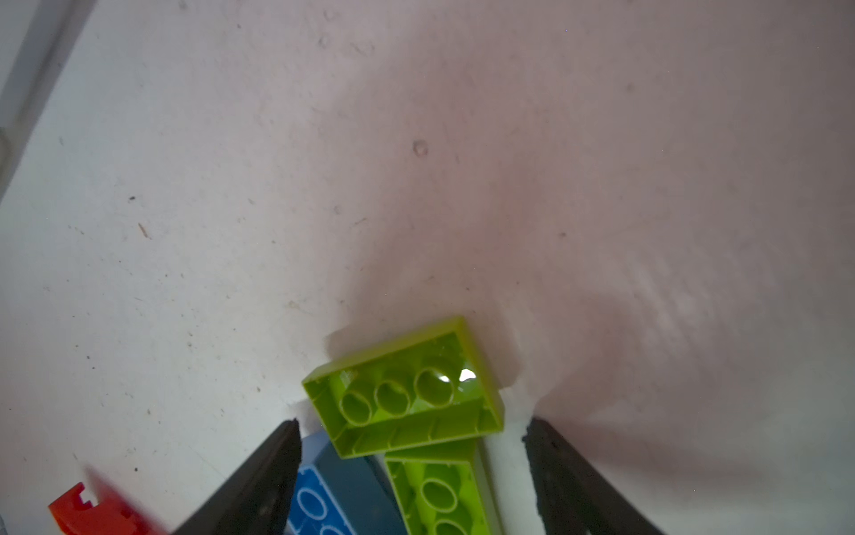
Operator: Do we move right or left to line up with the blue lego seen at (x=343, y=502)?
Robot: left
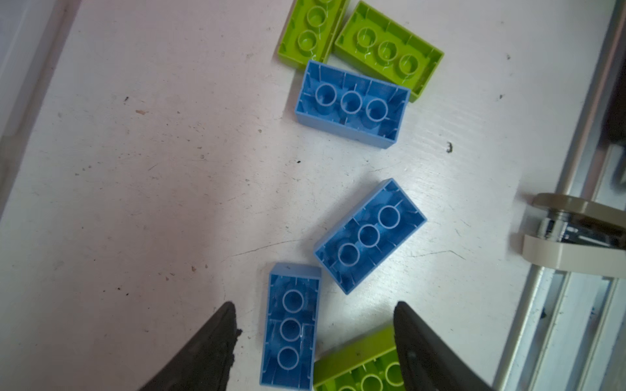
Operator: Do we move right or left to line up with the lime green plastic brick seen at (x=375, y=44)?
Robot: right
